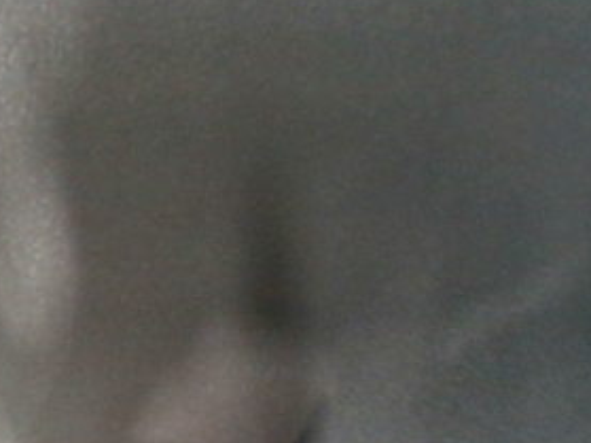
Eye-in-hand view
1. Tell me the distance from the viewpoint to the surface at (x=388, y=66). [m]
0.108
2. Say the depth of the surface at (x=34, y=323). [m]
0.125
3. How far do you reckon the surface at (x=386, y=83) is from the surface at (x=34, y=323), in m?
0.064
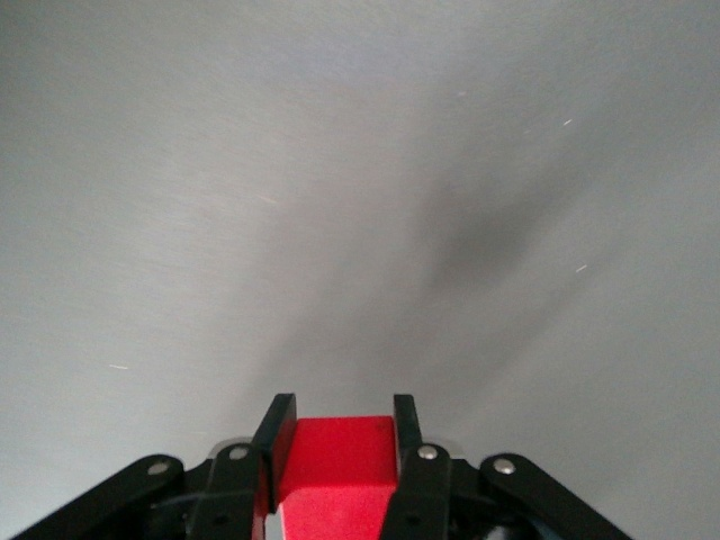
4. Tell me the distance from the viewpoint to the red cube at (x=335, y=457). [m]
0.132
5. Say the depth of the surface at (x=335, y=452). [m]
0.134
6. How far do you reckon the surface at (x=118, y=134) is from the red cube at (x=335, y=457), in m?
0.189
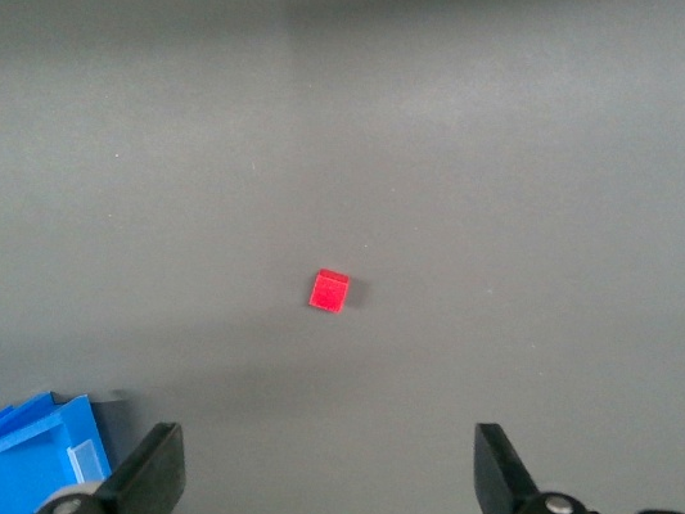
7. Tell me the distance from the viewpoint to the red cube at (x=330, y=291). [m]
0.559
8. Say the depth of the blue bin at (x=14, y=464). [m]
0.650
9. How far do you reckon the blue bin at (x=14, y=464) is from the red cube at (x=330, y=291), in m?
0.488
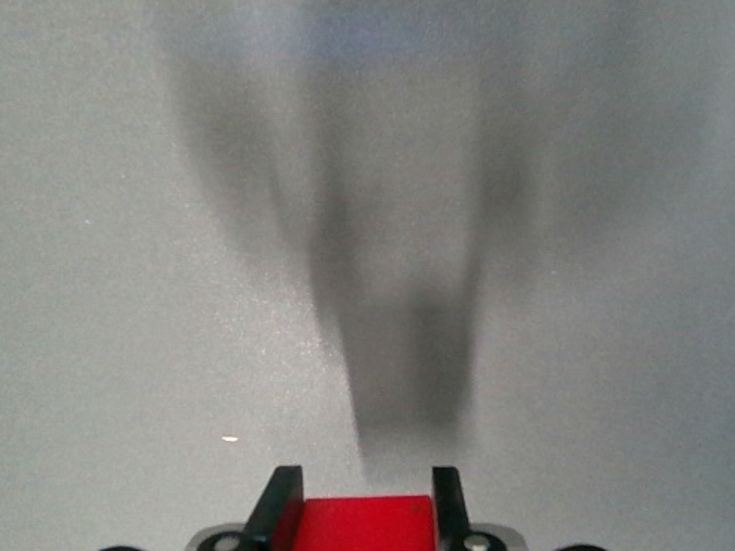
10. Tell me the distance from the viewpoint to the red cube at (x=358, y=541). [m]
0.133
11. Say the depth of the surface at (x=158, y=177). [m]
0.165
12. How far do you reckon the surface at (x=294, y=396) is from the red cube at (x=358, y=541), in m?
0.071
